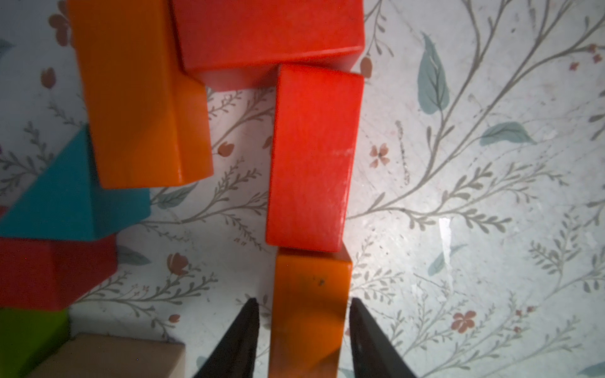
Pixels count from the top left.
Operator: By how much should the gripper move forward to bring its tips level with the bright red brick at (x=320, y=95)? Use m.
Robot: About 0.013 m.
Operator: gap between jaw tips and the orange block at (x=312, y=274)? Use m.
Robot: About 0.028 m.
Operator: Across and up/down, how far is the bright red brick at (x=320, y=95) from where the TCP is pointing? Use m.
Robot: Right 0.006 m and up 0.082 m.
